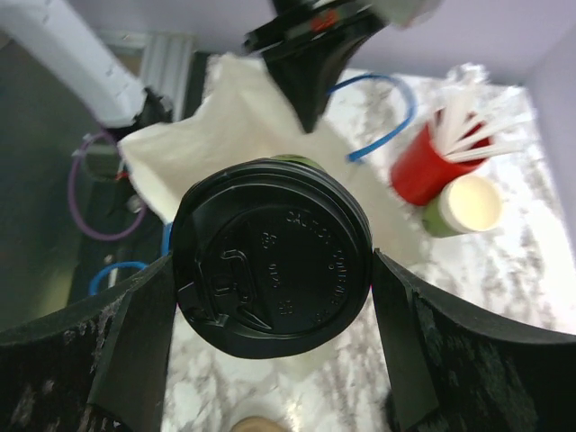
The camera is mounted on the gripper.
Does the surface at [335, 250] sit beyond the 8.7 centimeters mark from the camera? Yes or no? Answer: yes
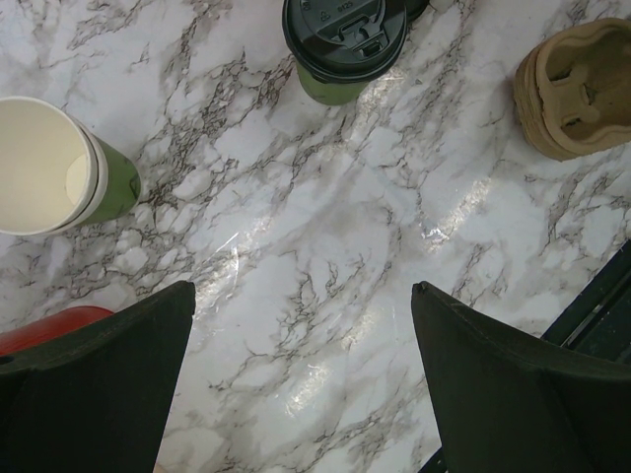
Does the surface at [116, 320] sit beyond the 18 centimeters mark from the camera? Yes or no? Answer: no
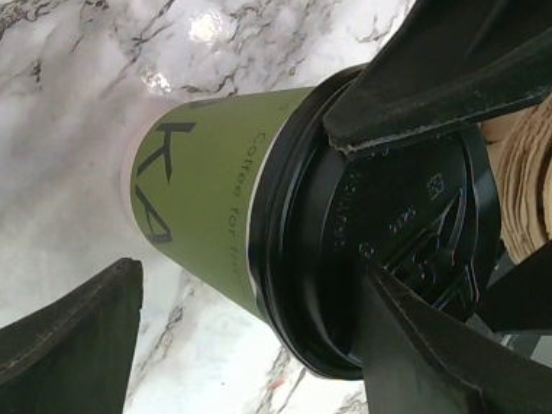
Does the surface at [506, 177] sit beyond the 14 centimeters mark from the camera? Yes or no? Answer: yes
